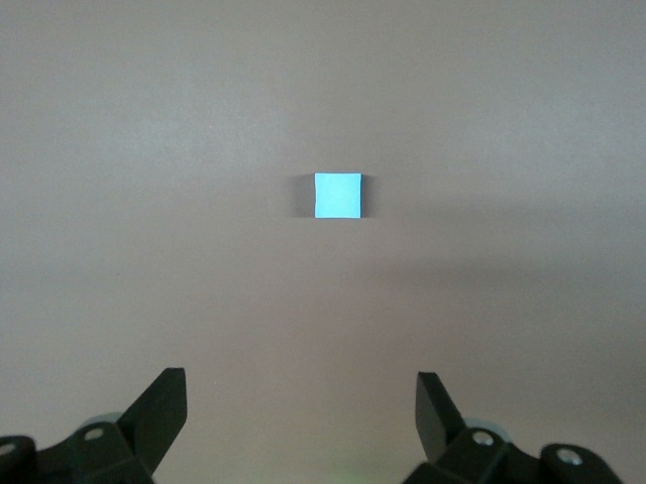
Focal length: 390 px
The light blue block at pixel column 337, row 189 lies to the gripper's right.
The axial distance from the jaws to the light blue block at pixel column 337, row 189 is 14.4 inches.
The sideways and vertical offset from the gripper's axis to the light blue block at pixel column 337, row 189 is 1.0 inches to the right and 4.2 inches up.
